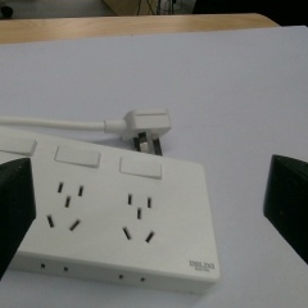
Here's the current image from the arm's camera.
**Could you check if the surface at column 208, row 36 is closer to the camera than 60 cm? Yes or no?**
Yes

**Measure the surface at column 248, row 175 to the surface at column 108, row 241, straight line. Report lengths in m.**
0.152 m

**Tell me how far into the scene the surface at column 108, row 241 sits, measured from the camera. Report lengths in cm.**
15.3 cm

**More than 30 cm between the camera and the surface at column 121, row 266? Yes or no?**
No

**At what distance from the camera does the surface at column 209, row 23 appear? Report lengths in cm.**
53.5 cm

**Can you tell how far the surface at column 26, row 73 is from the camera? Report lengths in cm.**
26.3 cm

